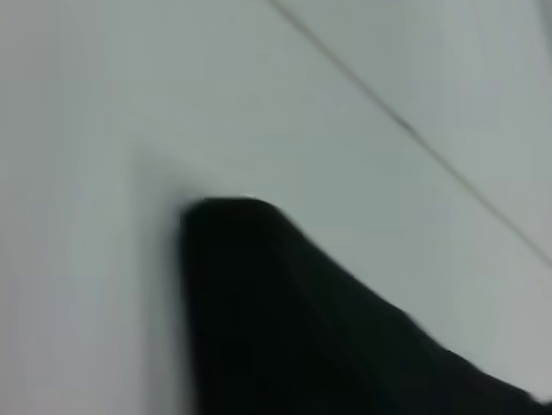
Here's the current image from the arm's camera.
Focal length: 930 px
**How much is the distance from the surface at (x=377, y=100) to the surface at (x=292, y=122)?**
10.3 cm

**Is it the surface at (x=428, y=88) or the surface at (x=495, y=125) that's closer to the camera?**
the surface at (x=428, y=88)

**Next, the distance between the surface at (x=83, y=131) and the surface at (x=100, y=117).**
1.0 cm

